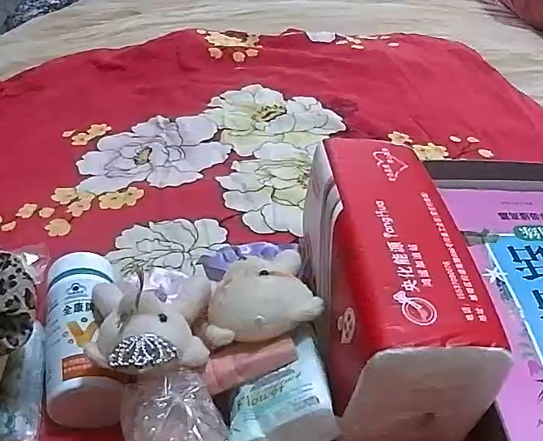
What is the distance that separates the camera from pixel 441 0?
3.742 ft

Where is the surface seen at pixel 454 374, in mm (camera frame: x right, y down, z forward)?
(81, 64, 200)

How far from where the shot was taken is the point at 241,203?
0.407 m

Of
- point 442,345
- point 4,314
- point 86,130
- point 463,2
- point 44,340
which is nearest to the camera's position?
point 442,345

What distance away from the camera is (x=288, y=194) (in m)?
0.414

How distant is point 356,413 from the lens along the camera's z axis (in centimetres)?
21.2

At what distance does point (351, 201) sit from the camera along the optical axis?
0.270 m

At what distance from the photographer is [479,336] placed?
198 millimetres

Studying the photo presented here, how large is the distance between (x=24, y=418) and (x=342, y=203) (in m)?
0.216

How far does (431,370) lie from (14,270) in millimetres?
211

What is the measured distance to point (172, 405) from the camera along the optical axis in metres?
0.212

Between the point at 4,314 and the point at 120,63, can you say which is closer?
the point at 4,314

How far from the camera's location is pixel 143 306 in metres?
0.234

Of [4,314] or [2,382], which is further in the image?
[2,382]

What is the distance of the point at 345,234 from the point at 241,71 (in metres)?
0.463

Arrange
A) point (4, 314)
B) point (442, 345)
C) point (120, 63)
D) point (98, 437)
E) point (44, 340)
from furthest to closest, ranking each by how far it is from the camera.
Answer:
point (120, 63), point (44, 340), point (98, 437), point (4, 314), point (442, 345)

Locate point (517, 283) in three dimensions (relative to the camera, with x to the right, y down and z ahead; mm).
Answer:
(180, 39, 331)

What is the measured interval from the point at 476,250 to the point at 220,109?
331 millimetres

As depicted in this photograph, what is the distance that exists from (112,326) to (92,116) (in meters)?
0.427

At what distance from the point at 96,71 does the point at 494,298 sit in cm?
61.7

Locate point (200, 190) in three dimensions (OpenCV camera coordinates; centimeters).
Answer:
(-6.0, -2.6, 42.6)

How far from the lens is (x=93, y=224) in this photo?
40.2cm
